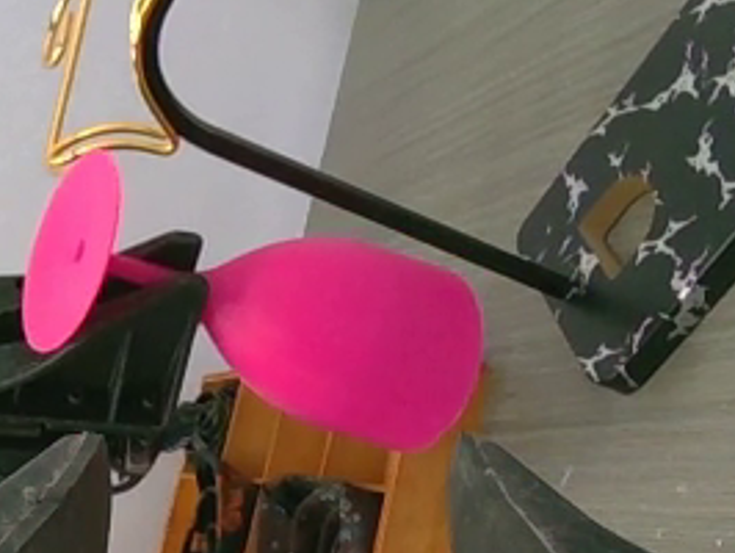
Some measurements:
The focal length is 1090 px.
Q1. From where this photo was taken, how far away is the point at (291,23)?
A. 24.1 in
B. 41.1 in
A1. B.

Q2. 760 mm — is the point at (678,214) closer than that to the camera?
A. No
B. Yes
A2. B.

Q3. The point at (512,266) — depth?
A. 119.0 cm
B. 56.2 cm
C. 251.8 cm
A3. B.

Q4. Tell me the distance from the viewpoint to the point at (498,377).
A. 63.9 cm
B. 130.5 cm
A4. A.

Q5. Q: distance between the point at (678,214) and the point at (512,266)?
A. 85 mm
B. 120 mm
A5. A.

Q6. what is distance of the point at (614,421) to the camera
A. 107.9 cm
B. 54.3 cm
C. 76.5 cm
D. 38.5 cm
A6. B.

